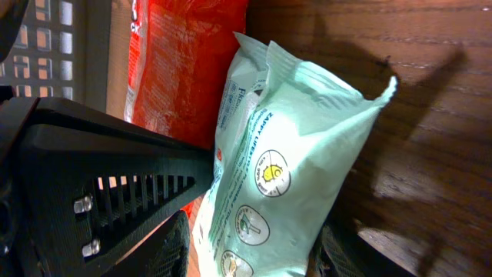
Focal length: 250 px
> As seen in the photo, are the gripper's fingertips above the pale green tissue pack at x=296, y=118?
No.
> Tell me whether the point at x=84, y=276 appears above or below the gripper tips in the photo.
In the photo, the point at x=84, y=276 is below the gripper tips.
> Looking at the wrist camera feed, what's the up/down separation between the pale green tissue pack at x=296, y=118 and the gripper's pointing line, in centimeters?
Just 4.5 cm up.
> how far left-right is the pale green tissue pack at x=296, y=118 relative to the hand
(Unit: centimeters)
Roughly 1.6 cm right.
